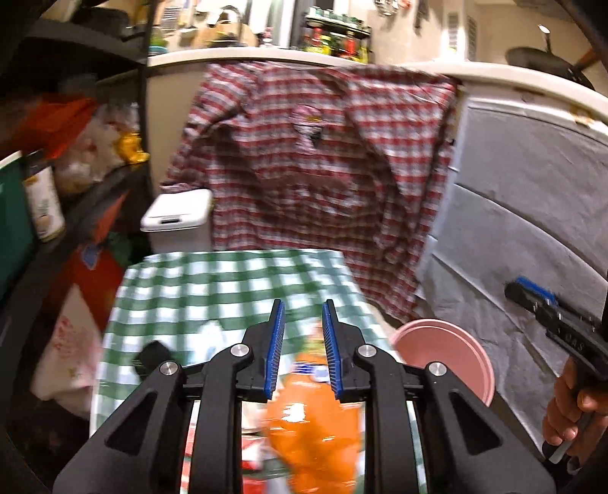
the spot at (x=249, y=399) observed depth:
6.2 cm.
the spot at (x=464, y=367) distance to camera:
37.5 cm.
the spot at (x=363, y=89) depth estimate:
49.4 cm.
lens-to-spot at (x=181, y=250) distance:
59.5 cm.
